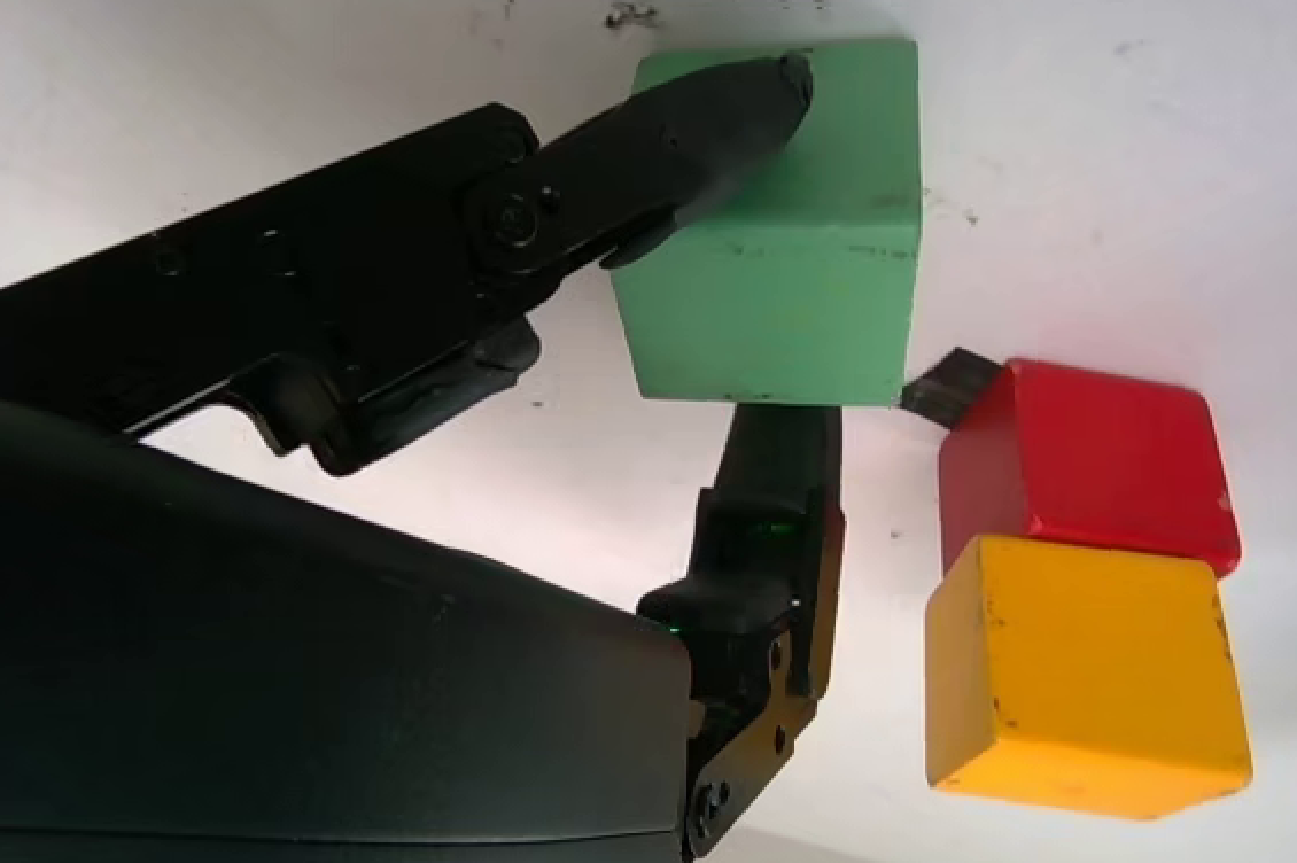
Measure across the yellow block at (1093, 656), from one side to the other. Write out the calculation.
Physical size: about 5.7 cm
Edges: (1074, 808), (1107, 551)
Size in pixels = sqrt((1107 - 1074)^2 + (808 - 551)^2) = 259 px
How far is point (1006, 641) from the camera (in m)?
0.181
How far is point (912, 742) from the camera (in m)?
0.489
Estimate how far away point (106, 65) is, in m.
0.187
